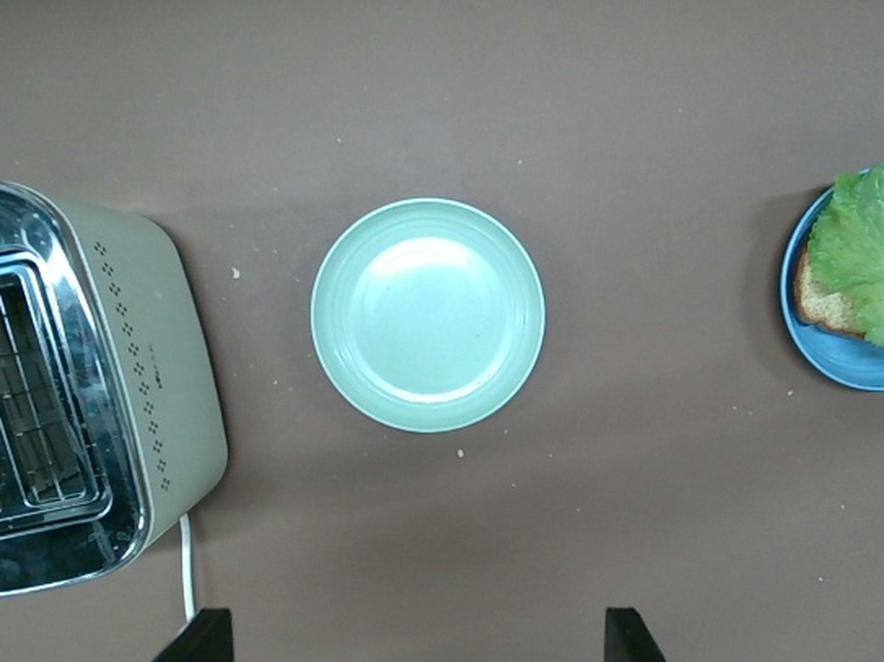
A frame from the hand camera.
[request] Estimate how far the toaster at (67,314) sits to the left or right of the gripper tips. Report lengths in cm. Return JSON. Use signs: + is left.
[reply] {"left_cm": 22.2}
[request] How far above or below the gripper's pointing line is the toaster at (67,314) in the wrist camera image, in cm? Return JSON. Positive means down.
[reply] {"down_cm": -8.4}
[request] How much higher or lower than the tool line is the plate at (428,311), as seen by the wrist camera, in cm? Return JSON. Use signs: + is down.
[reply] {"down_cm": -9.0}
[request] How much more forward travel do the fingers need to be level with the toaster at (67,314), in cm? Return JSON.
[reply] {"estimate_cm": 21.2}
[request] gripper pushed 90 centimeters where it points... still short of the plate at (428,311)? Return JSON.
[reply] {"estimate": false}
